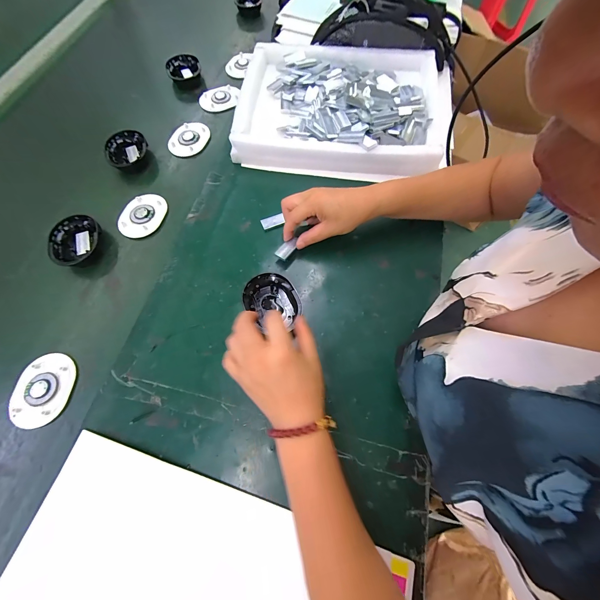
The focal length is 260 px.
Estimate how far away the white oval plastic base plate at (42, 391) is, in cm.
34.0
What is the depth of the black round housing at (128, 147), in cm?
48.6
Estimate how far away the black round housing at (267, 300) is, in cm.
36.7
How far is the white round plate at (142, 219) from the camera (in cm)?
44.0
